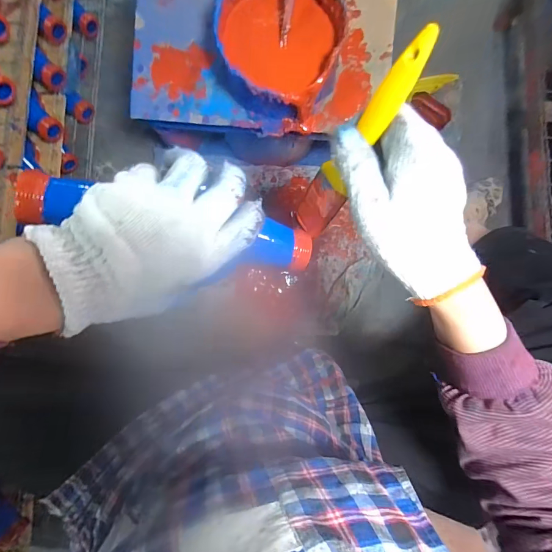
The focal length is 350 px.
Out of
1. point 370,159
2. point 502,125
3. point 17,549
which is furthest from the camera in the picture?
point 502,125

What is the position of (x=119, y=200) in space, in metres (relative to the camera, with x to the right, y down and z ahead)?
(-0.093, -0.045, 0.210)

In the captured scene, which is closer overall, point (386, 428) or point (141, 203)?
point (141, 203)

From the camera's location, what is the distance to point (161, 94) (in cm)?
51.8

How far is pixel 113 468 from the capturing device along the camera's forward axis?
1.204ft

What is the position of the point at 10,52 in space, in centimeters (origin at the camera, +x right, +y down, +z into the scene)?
(-43.4, -36.6, 57.7)

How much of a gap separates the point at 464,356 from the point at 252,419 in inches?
7.81

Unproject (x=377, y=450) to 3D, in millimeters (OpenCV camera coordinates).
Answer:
(100, 173, 348)

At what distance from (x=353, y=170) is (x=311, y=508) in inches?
8.37

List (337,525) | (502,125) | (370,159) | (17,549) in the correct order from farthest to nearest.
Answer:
1. (502,125)
2. (17,549)
3. (370,159)
4. (337,525)

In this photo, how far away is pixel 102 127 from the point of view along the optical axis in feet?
2.529

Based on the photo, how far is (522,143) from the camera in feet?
2.428

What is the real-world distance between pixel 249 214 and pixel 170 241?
0.063m

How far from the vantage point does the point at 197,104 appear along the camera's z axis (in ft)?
1.714

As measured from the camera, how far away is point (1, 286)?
193mm

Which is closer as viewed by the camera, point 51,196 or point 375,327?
point 51,196

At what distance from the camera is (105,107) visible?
77.6cm

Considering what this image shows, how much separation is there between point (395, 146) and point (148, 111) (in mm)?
427

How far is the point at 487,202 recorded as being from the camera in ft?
2.311

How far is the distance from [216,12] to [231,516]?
0.519 metres

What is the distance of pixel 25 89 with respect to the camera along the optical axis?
57.4 cm

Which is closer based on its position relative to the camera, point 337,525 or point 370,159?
point 337,525

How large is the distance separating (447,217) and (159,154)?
0.665 m
